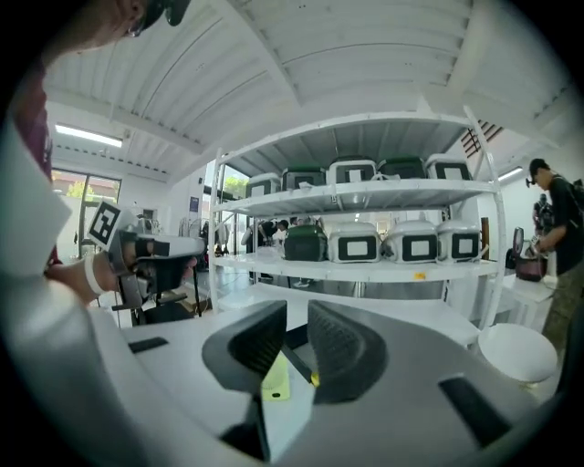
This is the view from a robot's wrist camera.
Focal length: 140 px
which farther point x=196, y=145 or the dark box @ x=294, y=358	Point x=196, y=145.
point x=200, y=161 camera depth	219.8 centimeters.
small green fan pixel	Not in frame.
